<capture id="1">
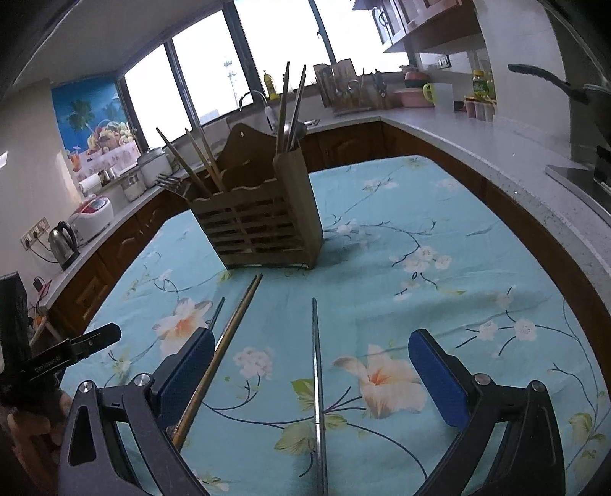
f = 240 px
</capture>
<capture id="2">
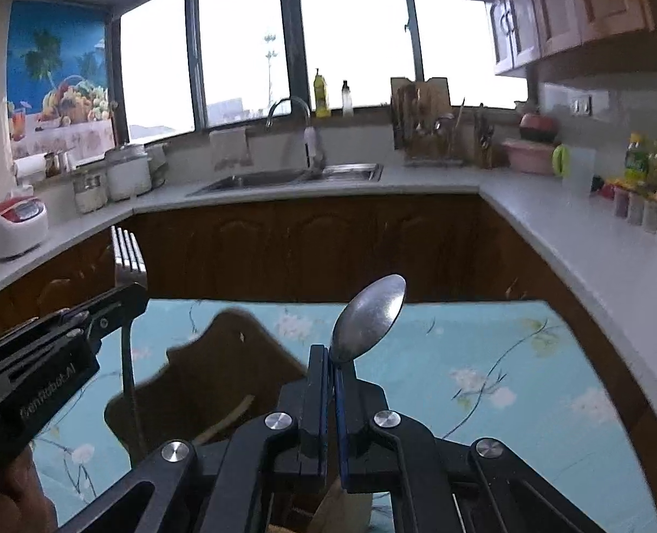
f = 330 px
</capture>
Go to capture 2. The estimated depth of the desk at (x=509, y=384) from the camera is 30.3 centimeters.
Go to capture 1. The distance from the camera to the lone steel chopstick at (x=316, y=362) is 18.5 centimeters.
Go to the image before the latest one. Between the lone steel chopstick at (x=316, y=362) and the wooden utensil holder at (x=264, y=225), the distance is 16.0 centimeters.
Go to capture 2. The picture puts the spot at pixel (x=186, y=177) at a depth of 178.9 centimeters.
